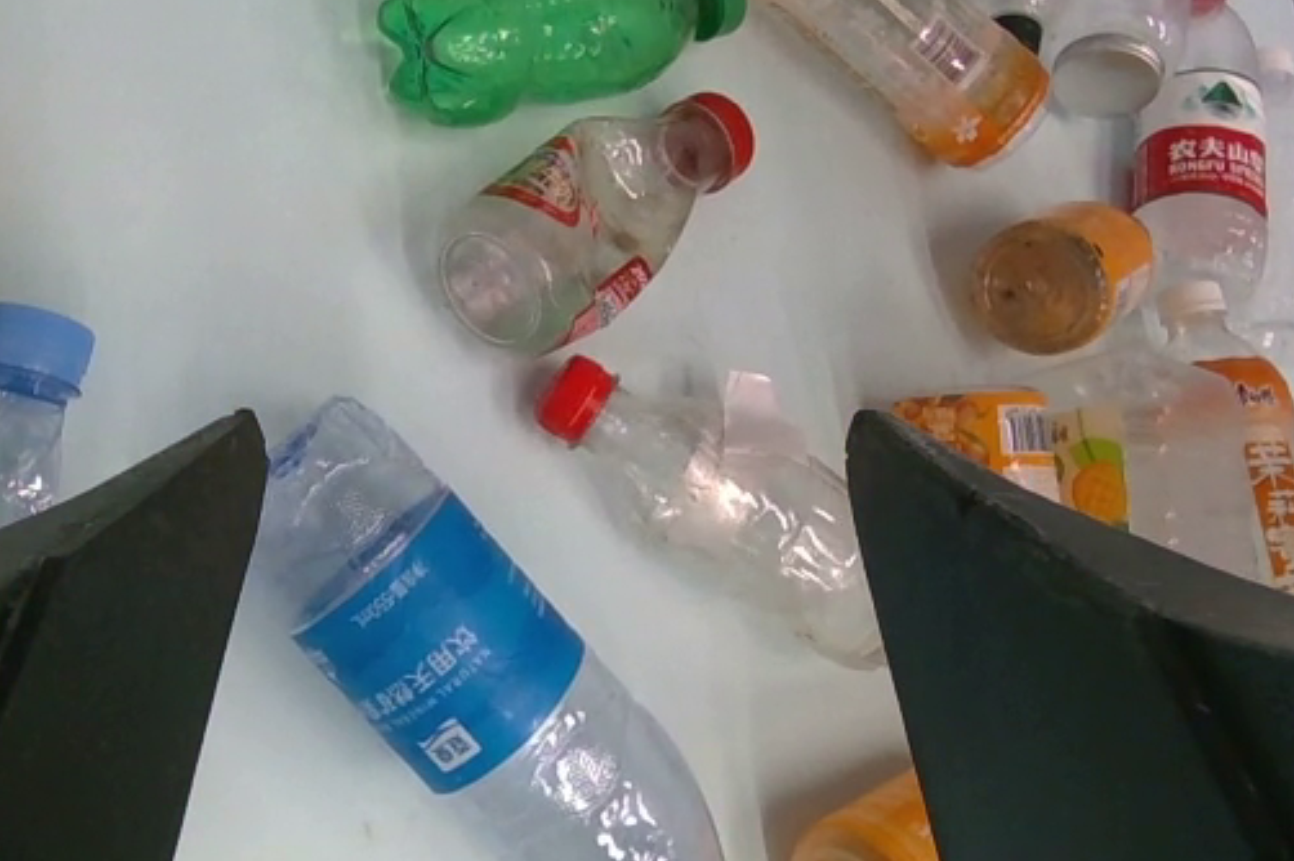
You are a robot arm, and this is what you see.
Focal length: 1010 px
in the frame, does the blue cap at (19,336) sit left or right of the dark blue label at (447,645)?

left

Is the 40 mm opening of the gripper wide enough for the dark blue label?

no

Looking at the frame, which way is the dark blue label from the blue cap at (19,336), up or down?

down

